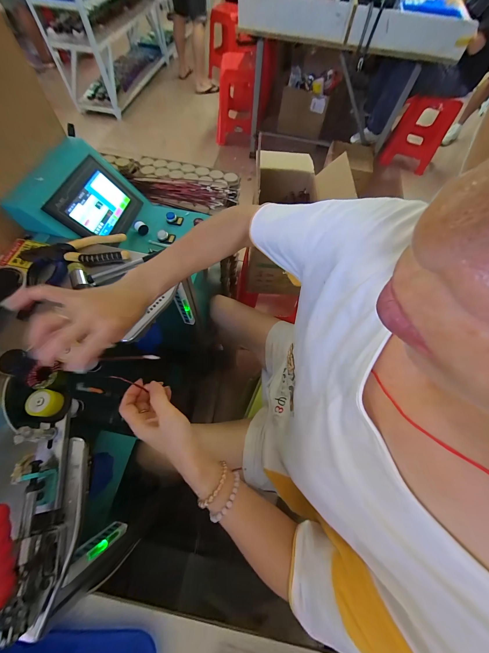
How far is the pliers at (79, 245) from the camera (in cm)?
47.4
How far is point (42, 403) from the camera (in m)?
0.313
